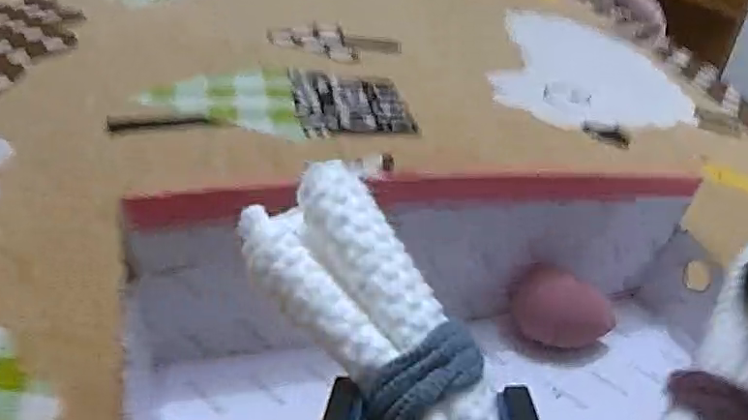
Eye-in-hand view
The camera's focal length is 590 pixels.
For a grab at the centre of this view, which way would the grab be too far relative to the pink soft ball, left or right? left
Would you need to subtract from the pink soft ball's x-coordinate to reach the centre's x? yes
